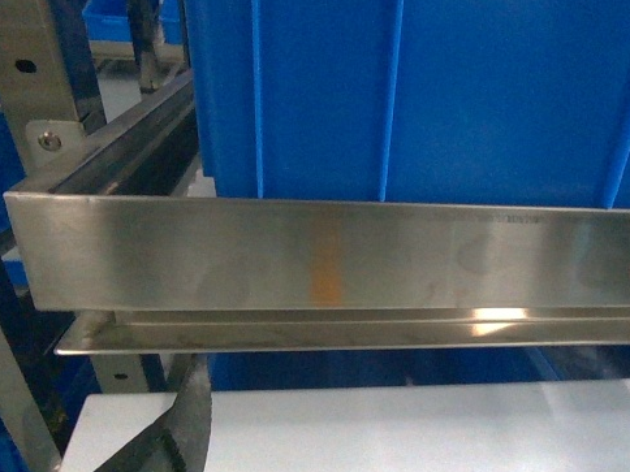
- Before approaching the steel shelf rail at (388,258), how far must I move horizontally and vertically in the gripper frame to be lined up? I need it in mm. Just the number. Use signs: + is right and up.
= (4, -61)
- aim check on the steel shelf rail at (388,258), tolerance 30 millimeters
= No
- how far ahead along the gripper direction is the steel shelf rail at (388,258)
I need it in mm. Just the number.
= 198
